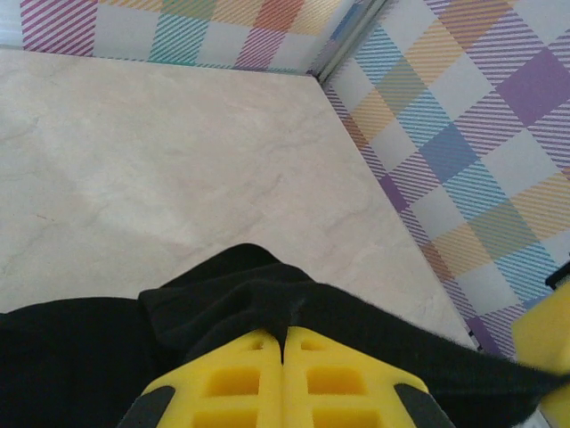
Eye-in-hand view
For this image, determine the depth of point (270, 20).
~25.3 in
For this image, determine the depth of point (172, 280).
~16.3 in
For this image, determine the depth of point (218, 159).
~21.5 in
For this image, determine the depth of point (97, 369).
~11.7 in
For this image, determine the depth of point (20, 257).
~13.8 in
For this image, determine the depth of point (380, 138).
~31.2 in
